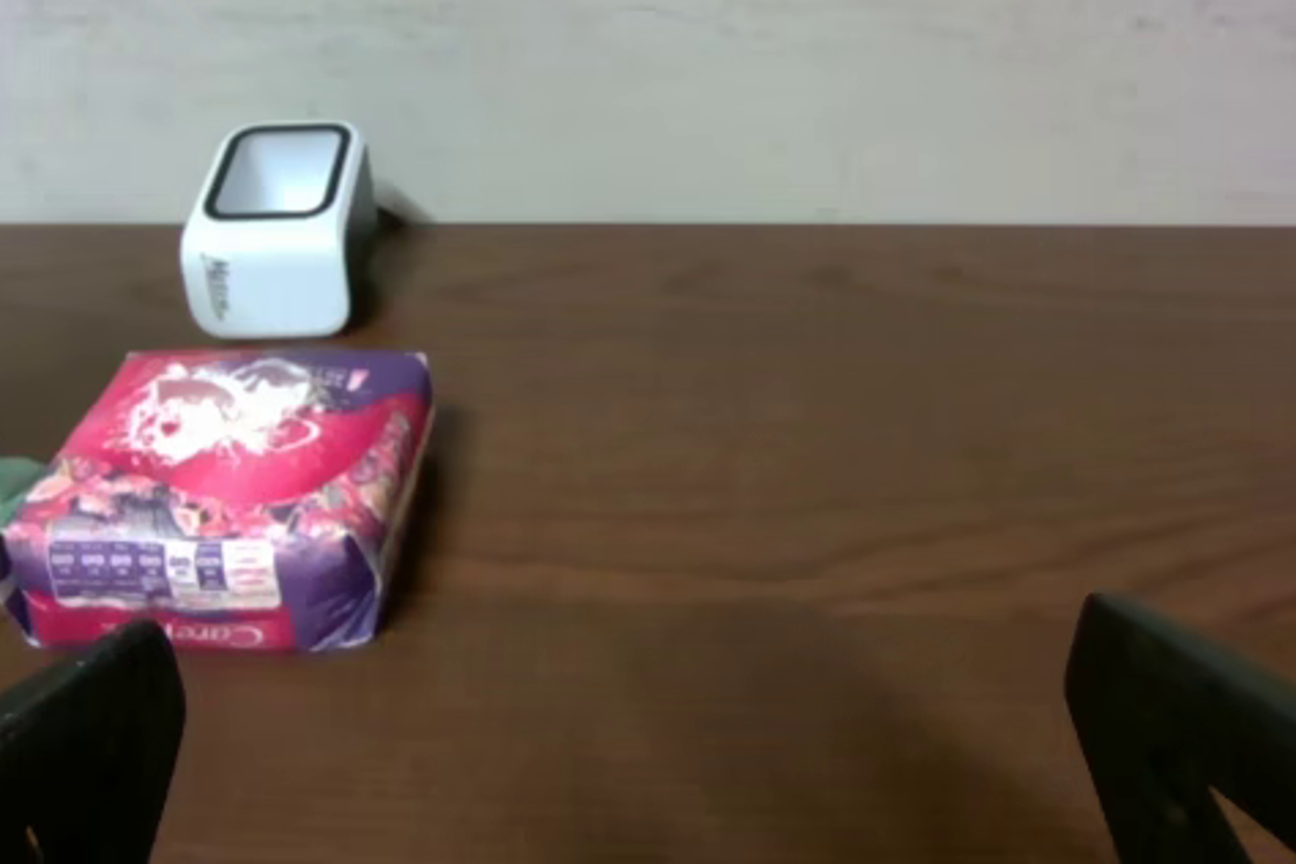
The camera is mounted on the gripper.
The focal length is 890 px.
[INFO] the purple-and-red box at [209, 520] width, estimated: 12.2 cm
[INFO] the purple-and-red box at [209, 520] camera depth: 28.0 cm
